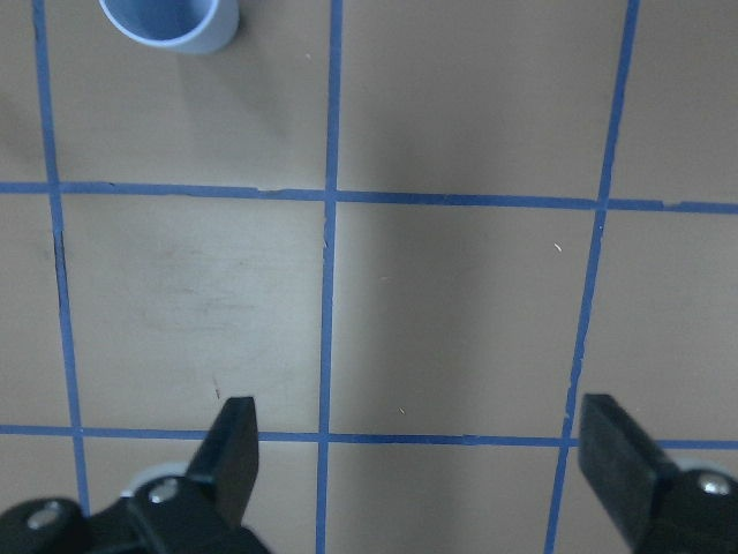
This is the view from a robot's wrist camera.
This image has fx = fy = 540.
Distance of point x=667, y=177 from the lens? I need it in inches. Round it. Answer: That's 19 in.
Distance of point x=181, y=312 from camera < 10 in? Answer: no
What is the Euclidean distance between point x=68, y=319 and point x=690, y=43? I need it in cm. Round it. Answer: Somewhere around 59 cm.
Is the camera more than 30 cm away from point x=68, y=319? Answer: yes
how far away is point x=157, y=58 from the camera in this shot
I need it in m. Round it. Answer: Somewhere near 0.44 m.
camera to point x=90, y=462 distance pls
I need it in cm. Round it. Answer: 53 cm or so.
